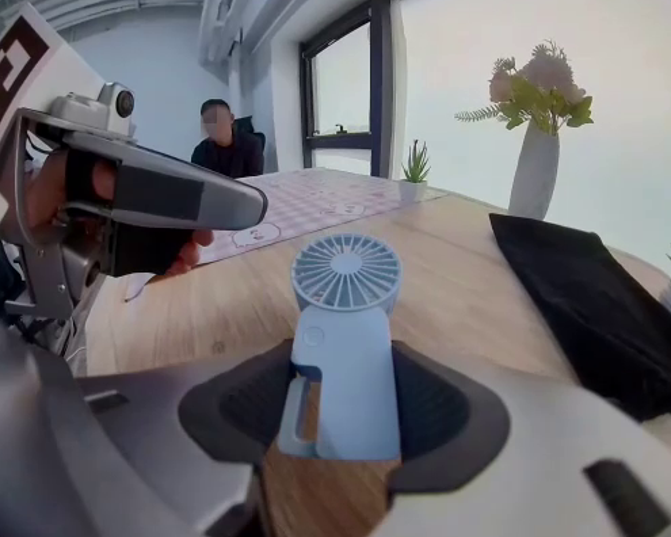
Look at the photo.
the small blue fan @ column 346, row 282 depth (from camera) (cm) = 11.4
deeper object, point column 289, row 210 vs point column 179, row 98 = point column 179, row 98
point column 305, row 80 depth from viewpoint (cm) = 130.1
